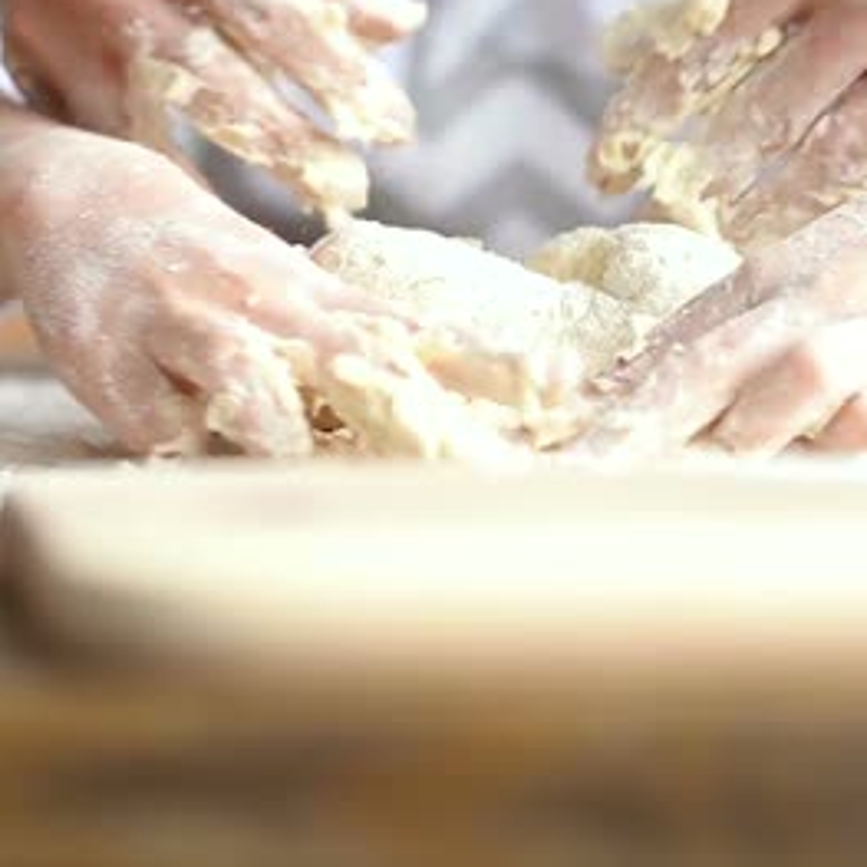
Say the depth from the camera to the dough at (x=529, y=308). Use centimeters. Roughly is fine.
98 cm.
